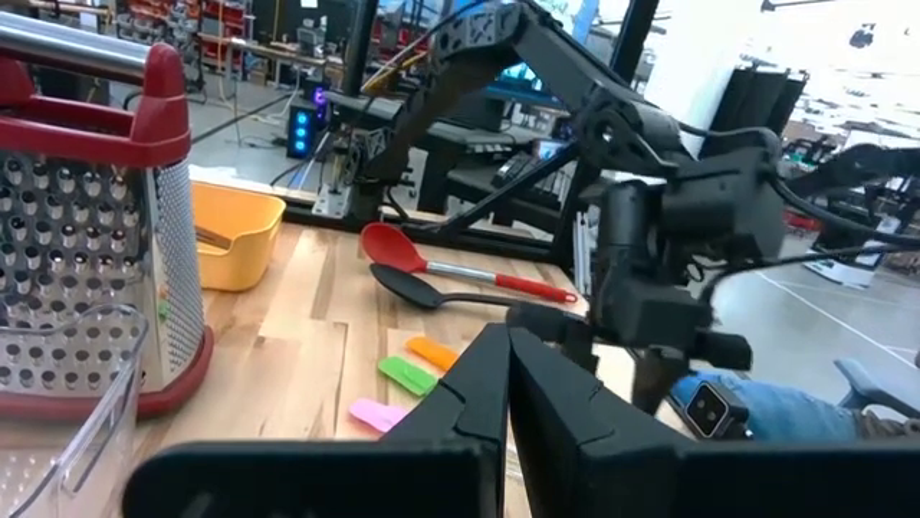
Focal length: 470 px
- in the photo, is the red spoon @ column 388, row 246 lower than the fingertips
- No.
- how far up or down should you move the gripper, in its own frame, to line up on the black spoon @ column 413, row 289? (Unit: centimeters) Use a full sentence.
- In gripper coordinates, the vertical correction needed to align with the black spoon @ column 413, row 289 is 14 cm down.
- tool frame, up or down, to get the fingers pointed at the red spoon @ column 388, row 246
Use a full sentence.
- To aim directly at the red spoon @ column 388, row 246, the end effector must shift, in its own frame, down.
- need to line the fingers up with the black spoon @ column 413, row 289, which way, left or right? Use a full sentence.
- From the hand's current position, the black spoon @ column 413, row 289 is to the left.
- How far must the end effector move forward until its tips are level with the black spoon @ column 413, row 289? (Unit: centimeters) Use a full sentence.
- The forward distance from the fingertips along the gripper's axis to the black spoon @ column 413, row 289 is 35 cm.
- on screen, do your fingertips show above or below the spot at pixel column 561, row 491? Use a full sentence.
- The fingertips appear above the spot at pixel column 561, row 491 in the photo.
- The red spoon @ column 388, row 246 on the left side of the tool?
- yes
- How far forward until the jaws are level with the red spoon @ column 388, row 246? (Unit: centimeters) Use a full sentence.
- The red spoon @ column 388, row 246 lies ahead of the gripper tips, along the gripper axis, by 42 cm.
